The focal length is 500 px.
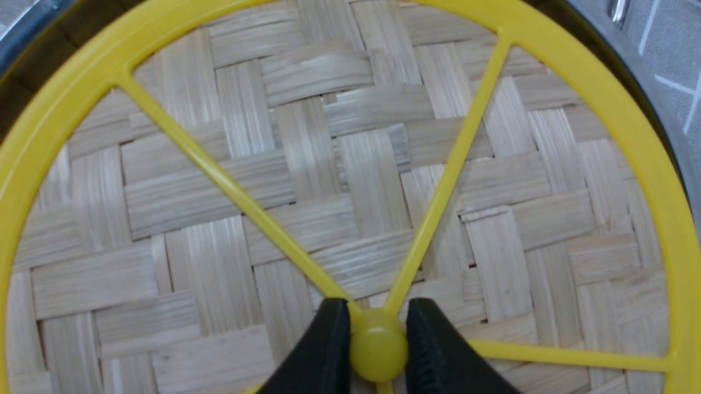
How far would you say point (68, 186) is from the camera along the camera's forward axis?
0.12 m

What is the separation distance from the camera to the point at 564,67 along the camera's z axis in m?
0.14

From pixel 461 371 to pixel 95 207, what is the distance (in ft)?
0.30

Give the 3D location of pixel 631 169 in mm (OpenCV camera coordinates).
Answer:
(72, -10, 134)

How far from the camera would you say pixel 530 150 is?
128mm

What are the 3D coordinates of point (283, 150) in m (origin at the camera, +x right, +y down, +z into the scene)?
(-0.019, -0.014, 0.121)

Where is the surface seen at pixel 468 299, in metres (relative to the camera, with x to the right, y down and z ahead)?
(0.026, 0.023, 0.121)

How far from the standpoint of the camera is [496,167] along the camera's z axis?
0.413 ft

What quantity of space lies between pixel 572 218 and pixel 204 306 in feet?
0.30

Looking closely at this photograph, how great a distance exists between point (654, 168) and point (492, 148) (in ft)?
0.15

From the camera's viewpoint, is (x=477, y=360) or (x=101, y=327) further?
(x=101, y=327)

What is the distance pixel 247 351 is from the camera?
113 mm

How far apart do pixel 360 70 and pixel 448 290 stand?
59mm

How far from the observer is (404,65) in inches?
5.01

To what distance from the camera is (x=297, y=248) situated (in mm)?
117

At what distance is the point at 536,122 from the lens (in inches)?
5.13

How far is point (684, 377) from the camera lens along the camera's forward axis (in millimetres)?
123

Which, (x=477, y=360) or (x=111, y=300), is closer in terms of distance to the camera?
(x=477, y=360)

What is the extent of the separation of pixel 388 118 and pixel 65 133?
0.08 meters

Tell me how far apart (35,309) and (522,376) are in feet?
0.37
